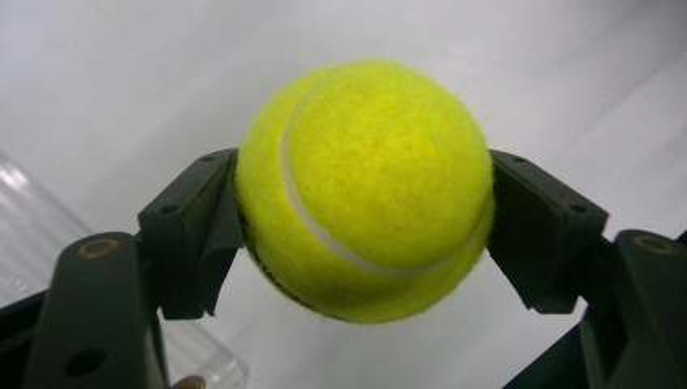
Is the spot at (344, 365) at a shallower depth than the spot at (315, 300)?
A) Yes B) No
B) No
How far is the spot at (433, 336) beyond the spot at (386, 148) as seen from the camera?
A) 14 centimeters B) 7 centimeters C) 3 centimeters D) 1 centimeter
A) 14 centimeters
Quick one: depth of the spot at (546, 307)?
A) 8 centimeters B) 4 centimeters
A) 8 centimeters
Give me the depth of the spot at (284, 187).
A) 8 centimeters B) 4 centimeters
A) 8 centimeters
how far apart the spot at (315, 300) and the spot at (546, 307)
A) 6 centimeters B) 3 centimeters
A) 6 centimeters
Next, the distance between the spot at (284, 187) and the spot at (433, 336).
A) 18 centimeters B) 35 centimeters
A) 18 centimeters
